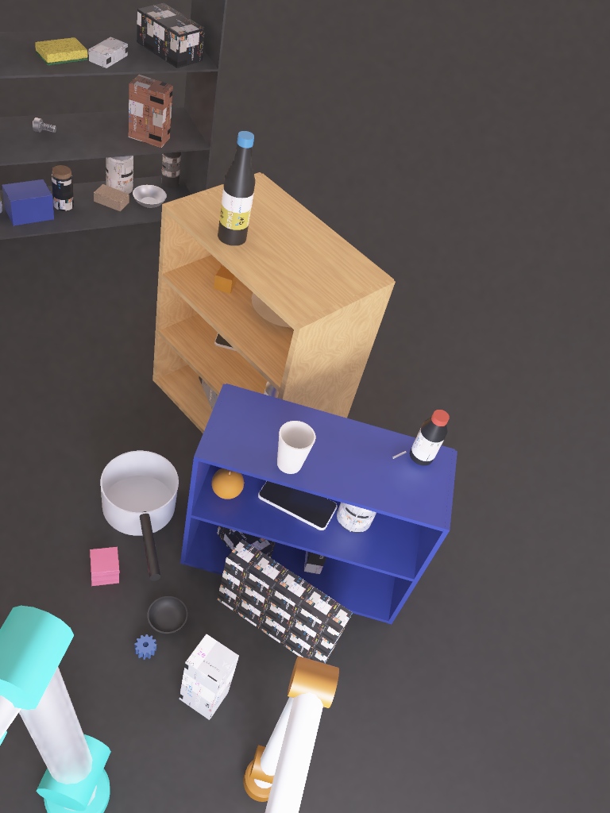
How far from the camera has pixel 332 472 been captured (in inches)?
55.81

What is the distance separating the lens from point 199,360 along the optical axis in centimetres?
181.9

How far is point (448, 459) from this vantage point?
149.3cm

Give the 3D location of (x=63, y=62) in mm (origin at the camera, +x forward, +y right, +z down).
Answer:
(2002, -638, -911)

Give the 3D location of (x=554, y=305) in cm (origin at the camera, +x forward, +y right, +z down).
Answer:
(255.7, 84.4, -34.2)

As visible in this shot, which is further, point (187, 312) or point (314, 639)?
point (187, 312)

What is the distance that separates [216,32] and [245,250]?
914 mm

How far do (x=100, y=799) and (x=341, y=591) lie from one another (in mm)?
636

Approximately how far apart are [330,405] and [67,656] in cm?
77.6

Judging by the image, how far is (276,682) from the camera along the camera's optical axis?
1.541 metres

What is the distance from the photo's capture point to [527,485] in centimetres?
201.1

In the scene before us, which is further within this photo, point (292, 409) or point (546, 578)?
point (546, 578)

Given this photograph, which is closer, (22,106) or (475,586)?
(475,586)

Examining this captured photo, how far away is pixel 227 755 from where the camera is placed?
1.432 metres

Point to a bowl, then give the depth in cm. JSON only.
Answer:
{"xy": [167, 614], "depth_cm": 158.7}

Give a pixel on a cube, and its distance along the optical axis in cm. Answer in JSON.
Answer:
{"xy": [225, 280], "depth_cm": 169.8}

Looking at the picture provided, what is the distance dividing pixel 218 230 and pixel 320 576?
78.9 cm

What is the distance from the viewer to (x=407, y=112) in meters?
3.269

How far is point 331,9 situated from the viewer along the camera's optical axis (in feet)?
12.608
